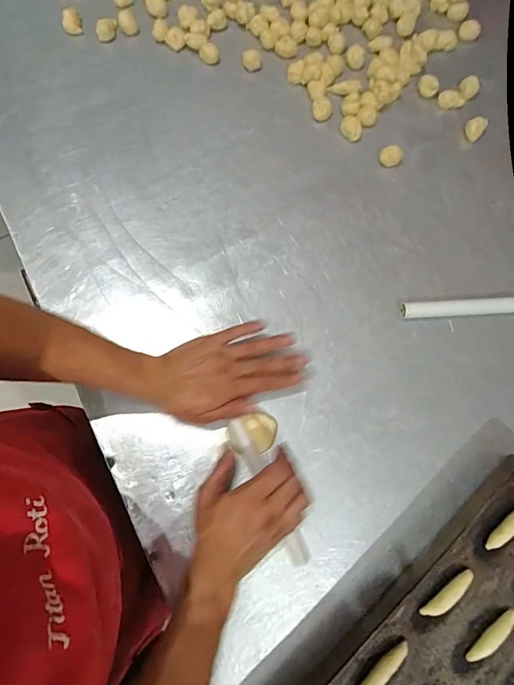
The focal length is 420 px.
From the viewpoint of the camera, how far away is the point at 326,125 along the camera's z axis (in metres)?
0.664

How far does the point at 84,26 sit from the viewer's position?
692 millimetres

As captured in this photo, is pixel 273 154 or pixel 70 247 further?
pixel 273 154

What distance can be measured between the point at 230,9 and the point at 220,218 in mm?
381

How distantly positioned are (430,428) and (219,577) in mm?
319

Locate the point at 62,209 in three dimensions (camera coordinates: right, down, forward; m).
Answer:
(-0.283, -0.193, 0.608)

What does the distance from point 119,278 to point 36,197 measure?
18.3 cm

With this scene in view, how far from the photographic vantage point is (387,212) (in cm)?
62.8

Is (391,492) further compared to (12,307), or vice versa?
(391,492)

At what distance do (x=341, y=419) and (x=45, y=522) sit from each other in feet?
1.215

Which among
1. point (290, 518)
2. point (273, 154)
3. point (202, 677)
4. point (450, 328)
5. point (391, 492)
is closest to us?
point (202, 677)

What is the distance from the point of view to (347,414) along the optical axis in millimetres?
554

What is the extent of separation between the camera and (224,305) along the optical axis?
58.3cm

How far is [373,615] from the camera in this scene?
0.484 m

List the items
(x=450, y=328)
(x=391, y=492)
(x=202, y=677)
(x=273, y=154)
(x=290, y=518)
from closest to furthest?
1. (x=202, y=677)
2. (x=290, y=518)
3. (x=391, y=492)
4. (x=450, y=328)
5. (x=273, y=154)

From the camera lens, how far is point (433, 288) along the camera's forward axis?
594mm

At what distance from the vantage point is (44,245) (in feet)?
1.949

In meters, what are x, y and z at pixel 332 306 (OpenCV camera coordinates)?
(0.107, -0.051, 0.593)

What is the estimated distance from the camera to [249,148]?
0.656 metres

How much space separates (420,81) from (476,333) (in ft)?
1.366

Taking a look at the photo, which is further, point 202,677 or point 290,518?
point 290,518

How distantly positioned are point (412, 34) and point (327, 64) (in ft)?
0.545

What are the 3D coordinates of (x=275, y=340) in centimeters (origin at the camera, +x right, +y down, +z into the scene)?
(2.3, -0.3, 52.8)
